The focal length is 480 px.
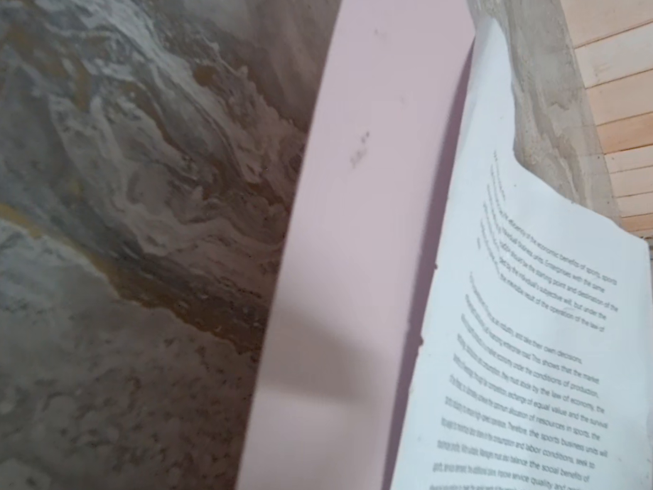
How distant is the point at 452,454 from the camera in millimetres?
160

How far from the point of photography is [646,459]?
23.7cm

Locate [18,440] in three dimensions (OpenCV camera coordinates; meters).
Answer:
(-0.049, 0.029, 0.079)

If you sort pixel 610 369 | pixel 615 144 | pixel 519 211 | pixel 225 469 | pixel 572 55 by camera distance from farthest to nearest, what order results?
1. pixel 615 144
2. pixel 572 55
3. pixel 610 369
4. pixel 519 211
5. pixel 225 469

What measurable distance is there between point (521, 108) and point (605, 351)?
0.15 meters

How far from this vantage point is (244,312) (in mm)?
117

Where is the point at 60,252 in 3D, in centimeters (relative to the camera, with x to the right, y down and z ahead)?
(-4.5, 0.1, 8.6)

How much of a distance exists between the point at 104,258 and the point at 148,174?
18 mm

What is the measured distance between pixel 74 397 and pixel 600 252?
24.7 centimetres

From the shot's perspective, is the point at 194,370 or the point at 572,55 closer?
the point at 194,370

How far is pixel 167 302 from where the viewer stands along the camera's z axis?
0.10 meters

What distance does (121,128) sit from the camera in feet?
0.32

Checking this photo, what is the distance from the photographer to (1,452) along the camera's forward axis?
0.08 meters

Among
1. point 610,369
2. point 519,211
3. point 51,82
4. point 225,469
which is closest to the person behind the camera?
point 51,82

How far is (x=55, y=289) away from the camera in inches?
3.33

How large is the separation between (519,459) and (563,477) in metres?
0.04

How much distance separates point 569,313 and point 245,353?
176 mm

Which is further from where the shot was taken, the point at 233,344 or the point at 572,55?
the point at 572,55

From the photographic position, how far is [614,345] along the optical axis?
0.782 ft

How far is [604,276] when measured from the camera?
0.24 m

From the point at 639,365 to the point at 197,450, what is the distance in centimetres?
24.5

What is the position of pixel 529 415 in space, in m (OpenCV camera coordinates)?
(0.089, 0.070, 0.199)

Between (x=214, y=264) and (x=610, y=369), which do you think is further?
(x=610, y=369)
